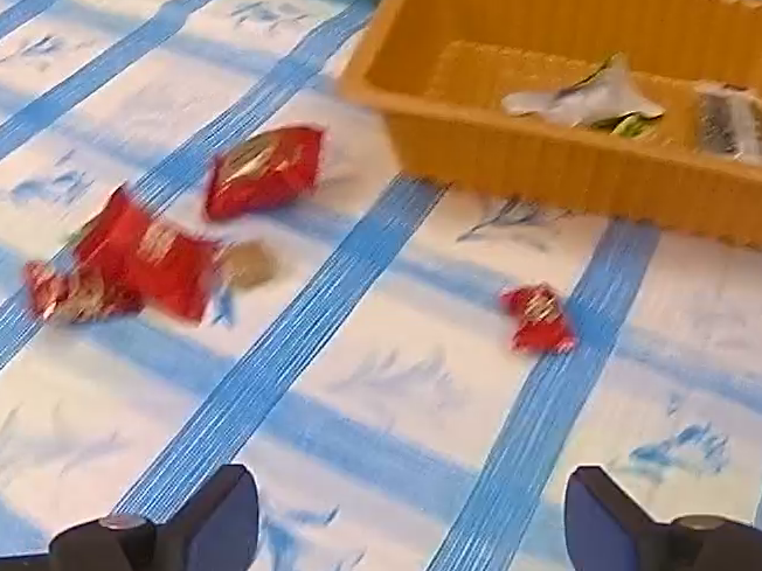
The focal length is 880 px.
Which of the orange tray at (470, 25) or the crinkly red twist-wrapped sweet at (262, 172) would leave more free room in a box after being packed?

The crinkly red twist-wrapped sweet

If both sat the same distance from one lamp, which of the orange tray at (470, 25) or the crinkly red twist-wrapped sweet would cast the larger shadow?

The orange tray

